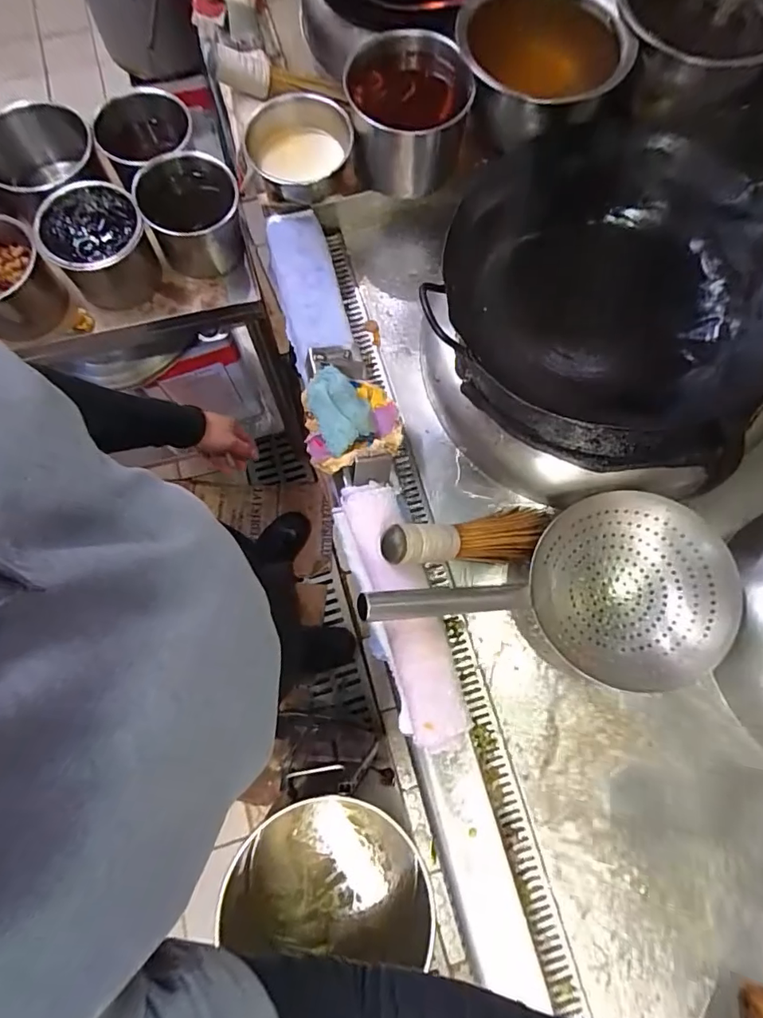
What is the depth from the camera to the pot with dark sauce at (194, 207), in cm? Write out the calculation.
Edges: (191, 151), (191, 279)
Real size across the line of sight ≈ 21.5 cm
Apparent size = 279 - 151 = 128 px
Focal length ≈ 490 px
Distance from the camera = focal length · real size / apparent size = 490 · 21.5 / 128 = 82.3 cm
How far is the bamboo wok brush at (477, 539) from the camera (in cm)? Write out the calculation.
Edges: (380, 550), (547, 526)
Real size across the line of sight ≈ 23.1 cm
Apparent size = √((547 - 380)² + (550 - 526)²) = 169 px
Distance from the camera = focal length · real size / apparent size = 490 · 23.1 / 169 = 67.0 cm
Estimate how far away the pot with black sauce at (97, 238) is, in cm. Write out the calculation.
Edges: (65, 186), (131, 309)
Real size across the line of sight ≈ 22.6 cm
Apparent size = √((131 - 65)² + (309 - 186)²) = 140 px
Distance from the camera = focal length · real size / apparent size = 490 · 22.6 / 140 = 79.1 cm
